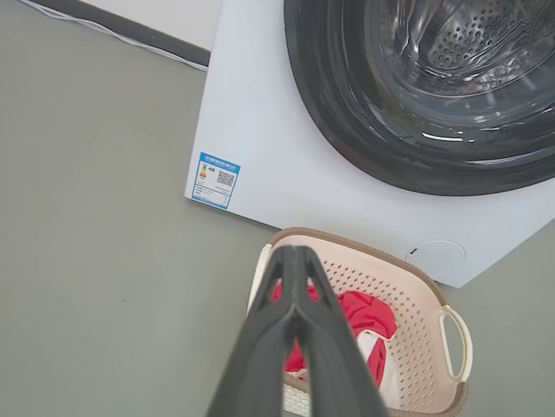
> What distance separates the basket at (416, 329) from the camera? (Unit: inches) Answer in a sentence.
The range from the camera to the basket at (416, 329) is 21.8 in.
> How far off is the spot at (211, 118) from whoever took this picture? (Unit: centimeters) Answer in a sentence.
In this image, the depth of the spot at (211, 118) is roughly 57.6 cm.
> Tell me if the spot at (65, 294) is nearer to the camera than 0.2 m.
nope
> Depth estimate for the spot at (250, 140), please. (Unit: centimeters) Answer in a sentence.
Along the camera's viewing axis, the spot at (250, 140) is 58.8 cm out.
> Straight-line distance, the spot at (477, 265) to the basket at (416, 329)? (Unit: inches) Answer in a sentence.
The estimated distance from the basket at (416, 329) to the spot at (477, 265) is 9.6 in.
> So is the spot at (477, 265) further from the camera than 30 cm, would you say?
yep
